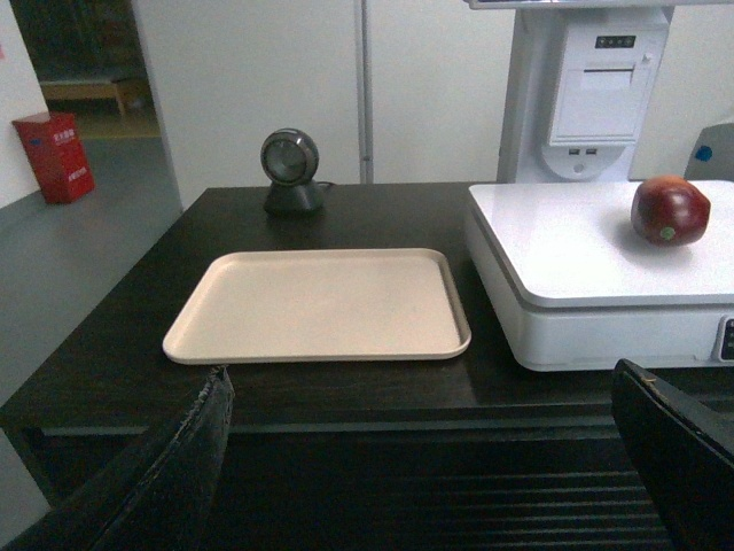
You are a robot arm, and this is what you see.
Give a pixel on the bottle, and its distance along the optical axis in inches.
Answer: No bottle in view, so I can't say.
